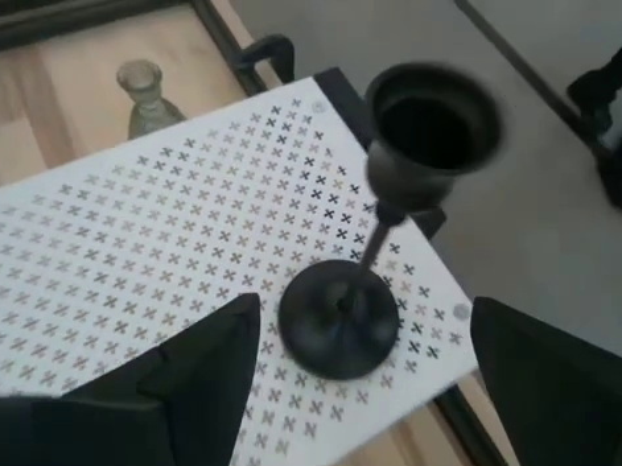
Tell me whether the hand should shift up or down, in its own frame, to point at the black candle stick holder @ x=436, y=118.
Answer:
Up
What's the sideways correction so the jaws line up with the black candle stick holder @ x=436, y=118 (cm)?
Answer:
Right 1.5 centimeters
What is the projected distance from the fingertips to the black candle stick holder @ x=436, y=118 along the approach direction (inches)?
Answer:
Roughly 0.3 inches
